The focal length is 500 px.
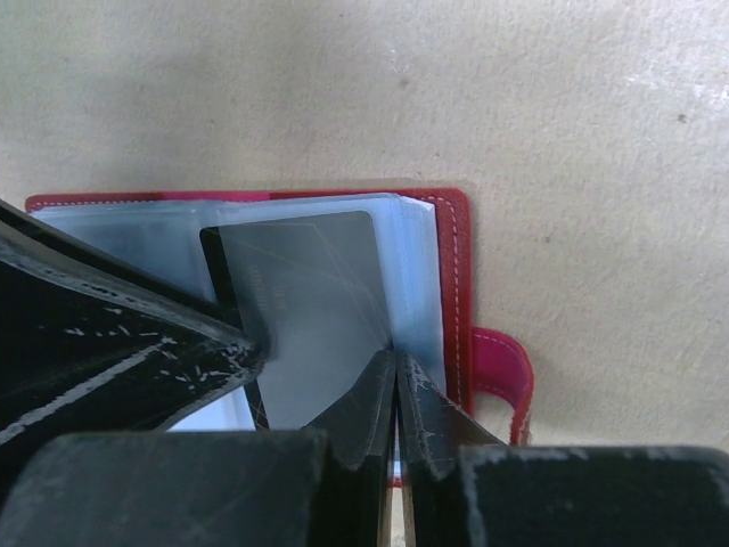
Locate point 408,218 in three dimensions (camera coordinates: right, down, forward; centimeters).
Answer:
(1.2, -1.5, 13.7)

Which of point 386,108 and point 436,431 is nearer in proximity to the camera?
point 436,431

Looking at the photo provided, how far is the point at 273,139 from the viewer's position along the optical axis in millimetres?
149

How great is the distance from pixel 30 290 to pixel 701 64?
153 mm

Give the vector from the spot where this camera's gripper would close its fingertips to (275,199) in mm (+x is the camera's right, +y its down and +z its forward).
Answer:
(-37, -51, 7)

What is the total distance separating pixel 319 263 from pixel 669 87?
102 mm

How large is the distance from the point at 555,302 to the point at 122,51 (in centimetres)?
15.0

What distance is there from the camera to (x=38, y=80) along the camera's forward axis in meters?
0.171

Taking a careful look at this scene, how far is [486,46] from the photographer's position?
12.0cm

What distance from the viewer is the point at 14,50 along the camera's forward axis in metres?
0.171

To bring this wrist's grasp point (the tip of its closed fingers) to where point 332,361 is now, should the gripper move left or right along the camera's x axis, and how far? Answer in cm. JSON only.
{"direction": "left", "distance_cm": 2.0}

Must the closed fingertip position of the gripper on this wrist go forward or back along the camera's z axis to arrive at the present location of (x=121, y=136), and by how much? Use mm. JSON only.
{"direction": "forward", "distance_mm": 20}

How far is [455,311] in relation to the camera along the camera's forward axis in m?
0.141

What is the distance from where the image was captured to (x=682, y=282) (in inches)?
4.75

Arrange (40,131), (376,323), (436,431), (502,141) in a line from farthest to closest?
(40,131) > (376,323) > (502,141) > (436,431)

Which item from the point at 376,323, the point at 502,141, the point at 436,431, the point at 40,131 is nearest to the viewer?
the point at 436,431

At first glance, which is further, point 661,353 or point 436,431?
point 661,353

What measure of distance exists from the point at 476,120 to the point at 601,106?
3.0 centimetres

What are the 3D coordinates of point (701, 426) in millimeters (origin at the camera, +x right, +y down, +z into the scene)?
(95, 43, 131)

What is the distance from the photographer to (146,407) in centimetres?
13.2

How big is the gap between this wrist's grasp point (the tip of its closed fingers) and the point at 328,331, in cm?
2.5

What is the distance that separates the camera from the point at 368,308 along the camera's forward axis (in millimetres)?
148

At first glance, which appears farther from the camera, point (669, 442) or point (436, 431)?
point (669, 442)

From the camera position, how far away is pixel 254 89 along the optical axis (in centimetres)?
14.6

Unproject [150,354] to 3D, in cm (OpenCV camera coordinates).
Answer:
(-5.4, 2.1, 13.0)

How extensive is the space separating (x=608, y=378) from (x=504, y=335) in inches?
1.26
